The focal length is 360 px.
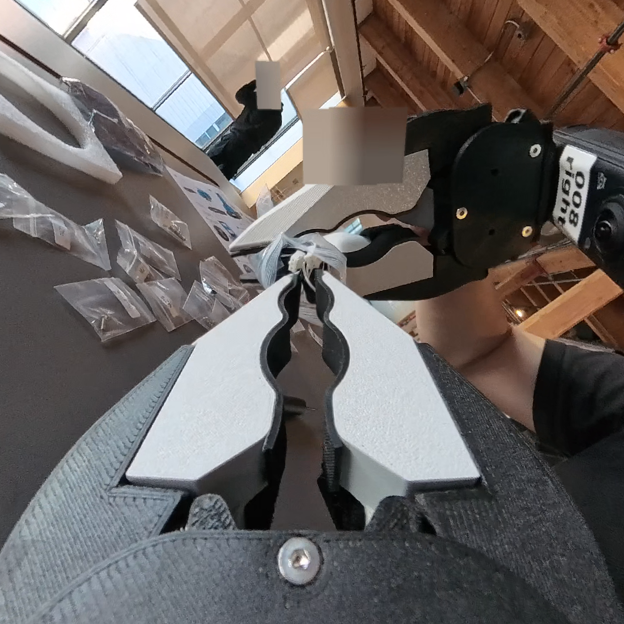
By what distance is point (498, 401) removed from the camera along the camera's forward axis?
1.412 ft

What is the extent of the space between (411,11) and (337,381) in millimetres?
4888

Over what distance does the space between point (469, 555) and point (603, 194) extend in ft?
0.484

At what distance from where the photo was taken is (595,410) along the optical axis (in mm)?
375

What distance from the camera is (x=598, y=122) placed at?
9.965 feet

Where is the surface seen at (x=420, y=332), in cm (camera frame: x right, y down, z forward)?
(12.5, 2.4, 41.7)

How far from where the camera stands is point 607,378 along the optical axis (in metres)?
0.381

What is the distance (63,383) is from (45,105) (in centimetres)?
32.1

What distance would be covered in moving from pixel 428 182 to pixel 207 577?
17.8 cm

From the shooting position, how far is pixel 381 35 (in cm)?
493.5

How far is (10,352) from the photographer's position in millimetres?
156

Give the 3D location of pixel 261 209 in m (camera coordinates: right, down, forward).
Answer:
(-0.124, -0.251, 0.887)

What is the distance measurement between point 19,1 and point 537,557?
14.358 ft

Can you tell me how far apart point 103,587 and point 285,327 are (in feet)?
0.223

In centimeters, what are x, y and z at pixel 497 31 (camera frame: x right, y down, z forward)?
(168.8, -255.4, 328.8)

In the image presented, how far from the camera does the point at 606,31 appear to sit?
2.313m

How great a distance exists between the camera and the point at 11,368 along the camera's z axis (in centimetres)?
15.1

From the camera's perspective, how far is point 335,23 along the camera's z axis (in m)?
4.514
